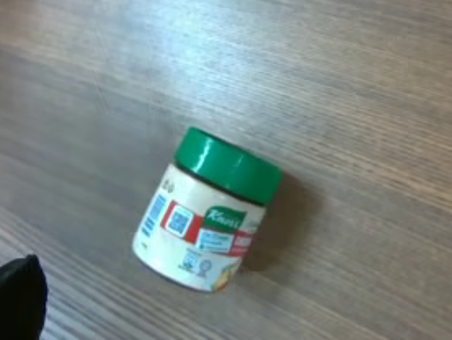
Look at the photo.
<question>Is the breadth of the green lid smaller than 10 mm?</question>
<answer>no</answer>
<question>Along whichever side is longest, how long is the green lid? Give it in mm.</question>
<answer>around 61 mm</answer>
